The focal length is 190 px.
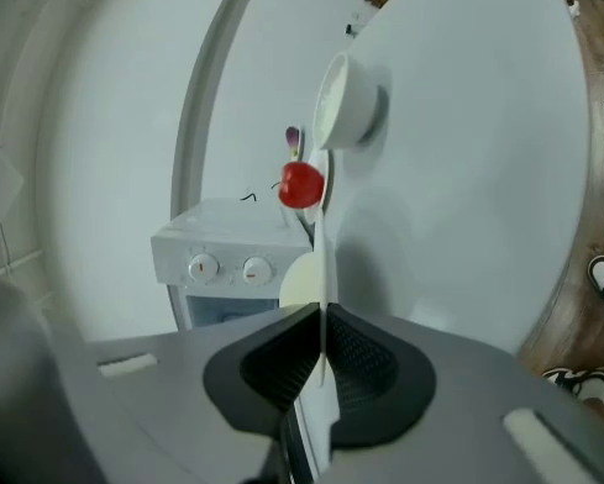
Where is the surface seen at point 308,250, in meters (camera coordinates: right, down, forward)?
(0.009, 0.012, 0.283)

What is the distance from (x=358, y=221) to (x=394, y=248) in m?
0.063

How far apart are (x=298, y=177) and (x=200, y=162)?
4.222ft

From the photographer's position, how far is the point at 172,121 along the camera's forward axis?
3.152 feet

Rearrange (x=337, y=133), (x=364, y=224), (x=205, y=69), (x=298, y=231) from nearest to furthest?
(x=337, y=133) → (x=364, y=224) → (x=298, y=231) → (x=205, y=69)

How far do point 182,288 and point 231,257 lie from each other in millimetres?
129

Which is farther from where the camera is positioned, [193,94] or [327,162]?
[193,94]

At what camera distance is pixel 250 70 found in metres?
1.035

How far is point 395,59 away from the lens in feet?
0.351

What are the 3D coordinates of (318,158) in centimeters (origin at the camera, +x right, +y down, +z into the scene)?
(2.7, -15.5, 32.4)

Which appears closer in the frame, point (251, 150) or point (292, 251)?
point (292, 251)

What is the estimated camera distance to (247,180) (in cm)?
131.8

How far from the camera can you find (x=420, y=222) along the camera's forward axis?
10.2 centimetres

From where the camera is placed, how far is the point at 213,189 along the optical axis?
4.262ft

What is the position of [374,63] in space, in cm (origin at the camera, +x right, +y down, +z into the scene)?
(7.6, -19.8, 14.0)

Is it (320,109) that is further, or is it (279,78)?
(279,78)

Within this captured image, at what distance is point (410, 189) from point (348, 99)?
0.087 metres

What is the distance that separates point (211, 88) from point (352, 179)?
1.521 m

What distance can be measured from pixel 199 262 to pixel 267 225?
0.456ft

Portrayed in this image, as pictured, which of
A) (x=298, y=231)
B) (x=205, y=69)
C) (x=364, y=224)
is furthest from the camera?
(x=205, y=69)

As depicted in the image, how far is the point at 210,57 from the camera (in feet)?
3.098

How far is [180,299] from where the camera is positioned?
0.313 meters

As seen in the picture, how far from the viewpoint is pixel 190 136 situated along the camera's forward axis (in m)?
1.143
